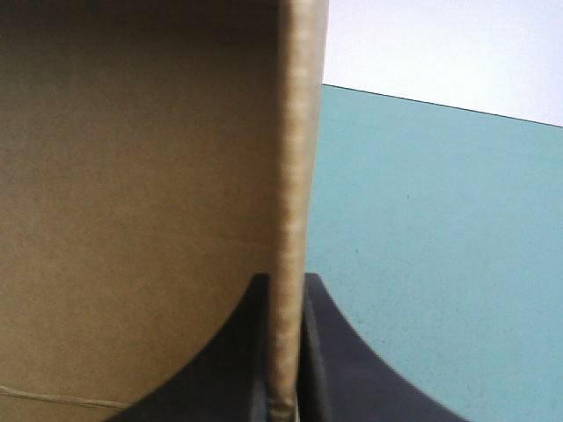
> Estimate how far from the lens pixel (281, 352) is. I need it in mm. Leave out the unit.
89
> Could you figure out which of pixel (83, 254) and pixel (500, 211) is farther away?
pixel (500, 211)
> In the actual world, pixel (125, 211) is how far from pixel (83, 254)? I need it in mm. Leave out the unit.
26
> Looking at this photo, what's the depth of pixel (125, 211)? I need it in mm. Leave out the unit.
174
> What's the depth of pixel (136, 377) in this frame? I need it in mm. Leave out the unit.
186
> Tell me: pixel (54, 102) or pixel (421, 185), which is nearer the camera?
pixel (54, 102)
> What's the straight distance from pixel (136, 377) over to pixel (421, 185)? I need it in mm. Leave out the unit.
378
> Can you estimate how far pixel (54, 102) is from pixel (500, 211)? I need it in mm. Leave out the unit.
445
